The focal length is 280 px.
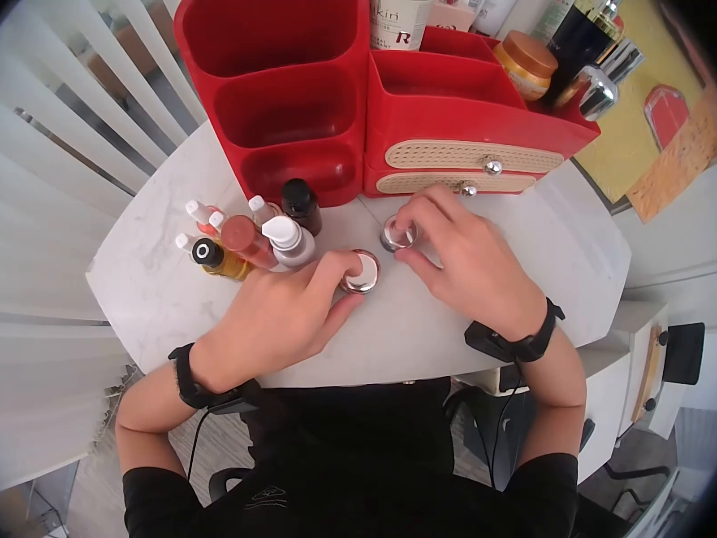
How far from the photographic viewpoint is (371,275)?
0.27m

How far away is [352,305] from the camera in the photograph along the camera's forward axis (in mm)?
258

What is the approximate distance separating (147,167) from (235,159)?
20.95 inches

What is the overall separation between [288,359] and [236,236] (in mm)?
110

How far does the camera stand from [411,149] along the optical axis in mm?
204

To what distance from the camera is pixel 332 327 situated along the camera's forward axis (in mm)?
242

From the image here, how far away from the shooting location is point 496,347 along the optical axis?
0.842 ft

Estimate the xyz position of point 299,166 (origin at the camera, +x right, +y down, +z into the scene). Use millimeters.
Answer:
(-64, -115, 288)

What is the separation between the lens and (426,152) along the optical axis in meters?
0.21

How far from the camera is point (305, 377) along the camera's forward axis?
0.925 ft

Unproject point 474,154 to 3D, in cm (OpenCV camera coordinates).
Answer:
(10.3, -10.1, 21.2)

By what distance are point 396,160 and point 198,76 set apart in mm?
172

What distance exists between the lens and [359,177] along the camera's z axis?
28.3 cm

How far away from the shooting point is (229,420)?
94.8cm

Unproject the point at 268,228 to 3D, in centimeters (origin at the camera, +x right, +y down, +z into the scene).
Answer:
(-6.6, -3.0, 19.5)

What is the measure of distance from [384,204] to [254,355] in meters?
0.21

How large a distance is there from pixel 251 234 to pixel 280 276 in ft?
0.14
